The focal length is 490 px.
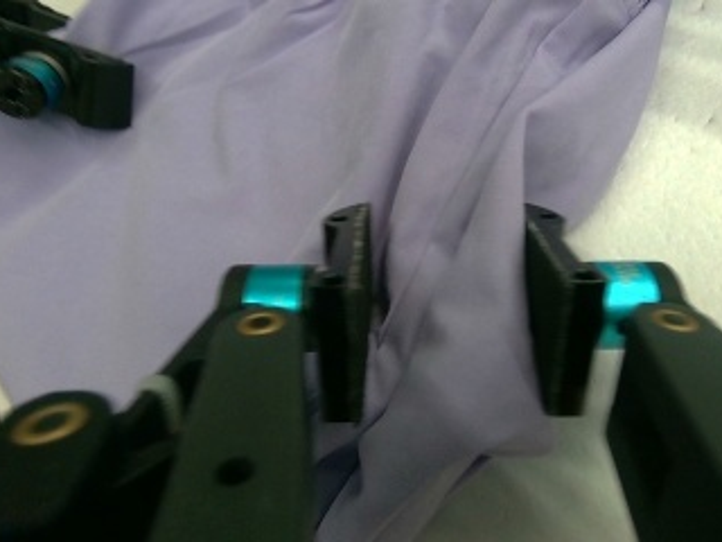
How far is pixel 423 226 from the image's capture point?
0.344ft

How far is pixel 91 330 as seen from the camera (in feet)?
0.43

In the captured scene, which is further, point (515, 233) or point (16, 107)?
point (16, 107)

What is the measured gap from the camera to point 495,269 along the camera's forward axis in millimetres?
92

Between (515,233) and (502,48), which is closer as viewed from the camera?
(515,233)

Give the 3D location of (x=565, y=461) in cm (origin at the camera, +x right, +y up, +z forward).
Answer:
(3.7, -3.4, 8.6)

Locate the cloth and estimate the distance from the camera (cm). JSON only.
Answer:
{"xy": [262, 147], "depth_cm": 14.2}

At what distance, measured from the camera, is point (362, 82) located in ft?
0.43

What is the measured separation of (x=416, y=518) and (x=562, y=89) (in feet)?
0.30

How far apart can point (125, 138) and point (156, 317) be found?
76 millimetres

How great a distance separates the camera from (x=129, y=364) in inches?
4.83

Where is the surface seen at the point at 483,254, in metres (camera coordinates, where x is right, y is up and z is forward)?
(0.024, 0.003, 0.094)

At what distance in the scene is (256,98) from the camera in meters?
0.15

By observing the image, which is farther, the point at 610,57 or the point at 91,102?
the point at 91,102

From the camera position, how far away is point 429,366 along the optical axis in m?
0.09

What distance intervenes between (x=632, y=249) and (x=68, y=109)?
17.3cm

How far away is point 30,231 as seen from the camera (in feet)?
0.53

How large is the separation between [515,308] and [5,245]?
159 mm
